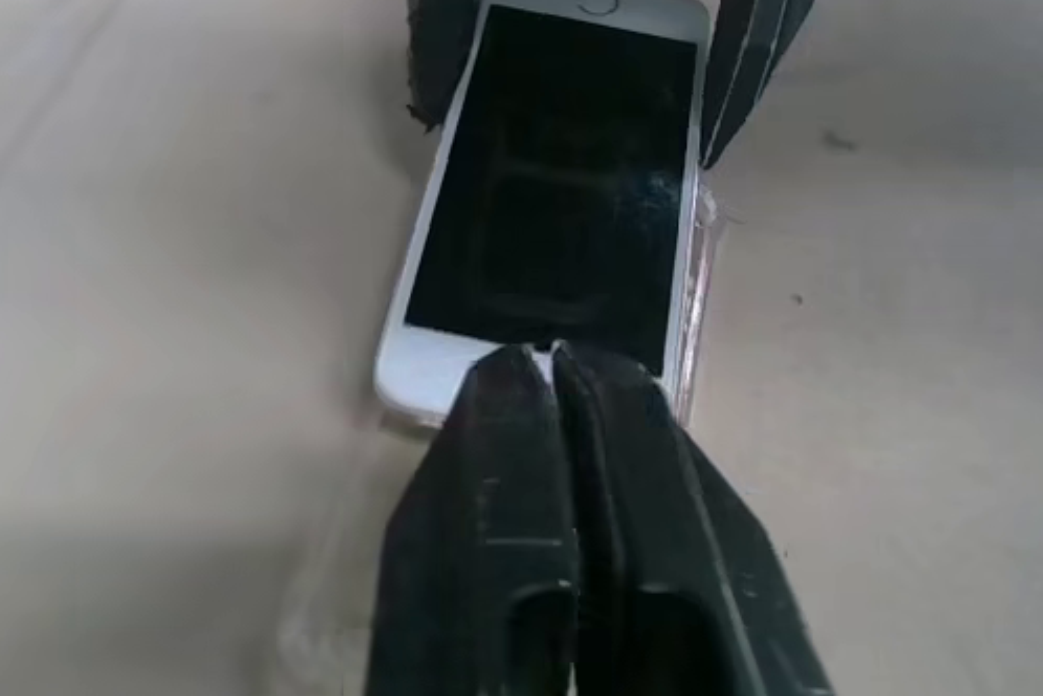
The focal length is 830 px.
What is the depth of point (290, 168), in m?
0.188
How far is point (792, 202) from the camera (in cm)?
17.9
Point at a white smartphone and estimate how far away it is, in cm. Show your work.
Location: (553, 223)
Endpoints: (425, 189), (692, 213)
Size in pixels = √((692 - 425)² + (213 - 189)²) = 268 px
True size ≈ 5.3 cm
Depth = focal length × true size / size in pixels = 830 × 5.3 / 268 = 16.4 cm
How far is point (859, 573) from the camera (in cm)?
13.1
